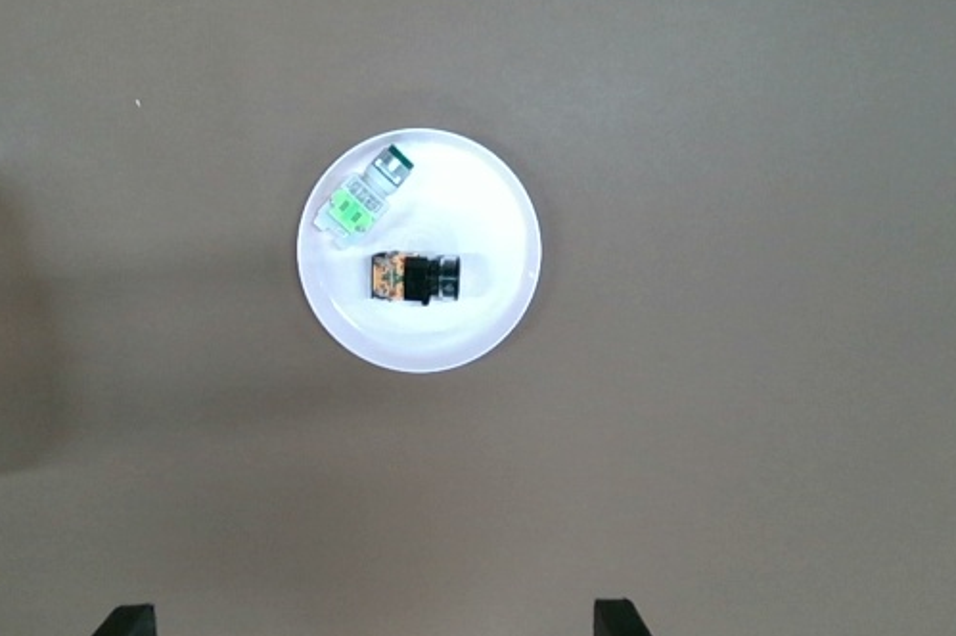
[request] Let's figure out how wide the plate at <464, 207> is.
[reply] 18.5 cm
